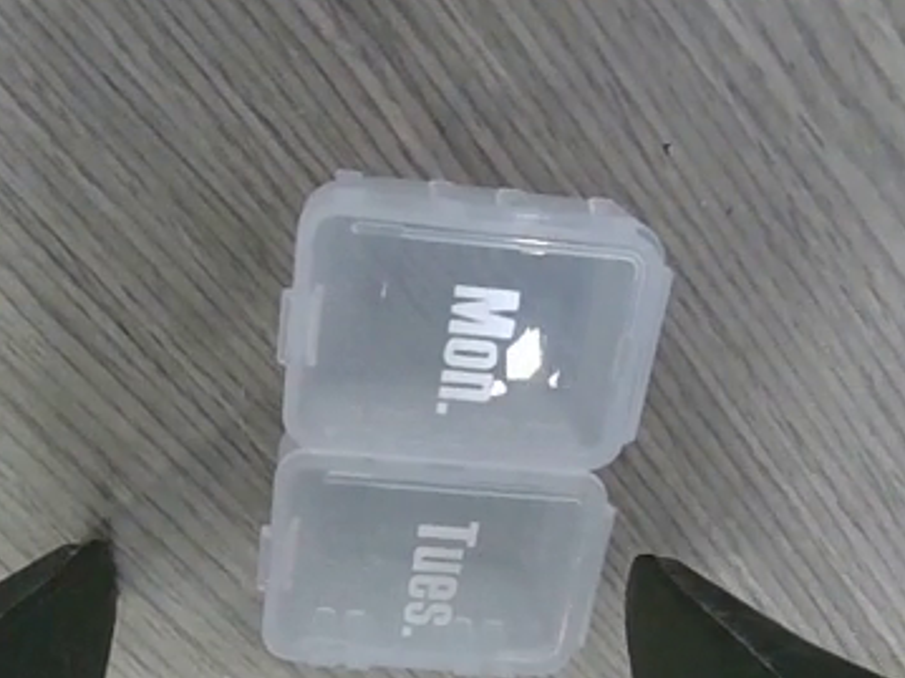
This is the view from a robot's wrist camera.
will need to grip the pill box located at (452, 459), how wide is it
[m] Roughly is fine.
0.04m

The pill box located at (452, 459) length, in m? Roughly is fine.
0.06m

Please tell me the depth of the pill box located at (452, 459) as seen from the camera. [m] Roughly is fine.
0.13m

